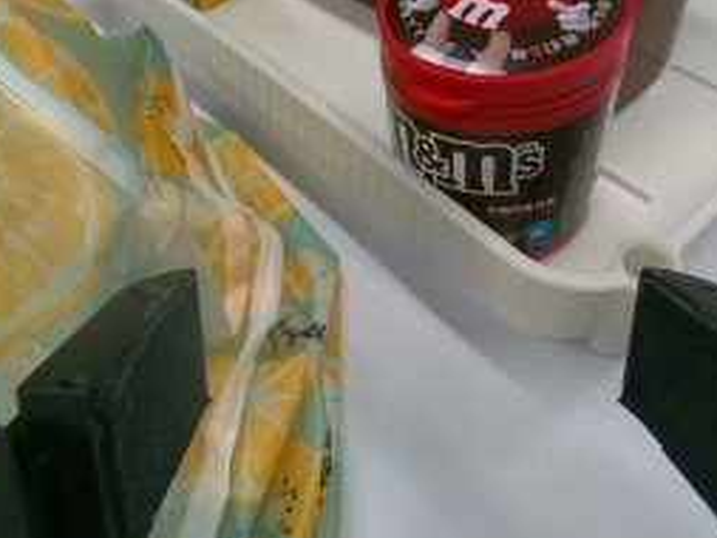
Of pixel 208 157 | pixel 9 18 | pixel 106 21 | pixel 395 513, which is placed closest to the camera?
pixel 9 18

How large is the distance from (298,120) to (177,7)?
0.242 feet

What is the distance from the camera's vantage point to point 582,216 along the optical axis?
0.635ft

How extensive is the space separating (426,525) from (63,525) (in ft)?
0.359

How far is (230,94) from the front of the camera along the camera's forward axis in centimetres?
25.6

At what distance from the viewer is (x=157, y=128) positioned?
18.5 cm

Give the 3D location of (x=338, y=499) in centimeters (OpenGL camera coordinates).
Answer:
(-0.5, -6.2, -16.4)

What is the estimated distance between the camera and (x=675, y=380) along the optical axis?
0.280 ft

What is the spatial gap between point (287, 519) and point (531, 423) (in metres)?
0.072

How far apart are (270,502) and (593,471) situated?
0.085 metres

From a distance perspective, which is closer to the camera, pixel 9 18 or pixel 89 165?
pixel 89 165

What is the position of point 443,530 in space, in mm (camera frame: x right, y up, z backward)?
(22, -68, -157)

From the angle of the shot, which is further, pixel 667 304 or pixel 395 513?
pixel 395 513

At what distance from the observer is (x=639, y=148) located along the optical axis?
22.0 cm

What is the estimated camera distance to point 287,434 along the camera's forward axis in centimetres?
15.2

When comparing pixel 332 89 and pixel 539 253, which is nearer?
pixel 539 253

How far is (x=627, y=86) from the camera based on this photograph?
21.9 centimetres

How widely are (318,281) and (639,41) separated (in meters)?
0.134

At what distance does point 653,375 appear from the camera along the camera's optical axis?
0.297ft

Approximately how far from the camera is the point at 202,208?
0.557 feet

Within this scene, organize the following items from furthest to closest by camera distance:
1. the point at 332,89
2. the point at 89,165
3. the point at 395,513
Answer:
the point at 332,89, the point at 395,513, the point at 89,165

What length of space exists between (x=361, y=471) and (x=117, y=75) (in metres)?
0.131

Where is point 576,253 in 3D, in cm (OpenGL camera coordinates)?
(7.1, 0.5, -19.7)
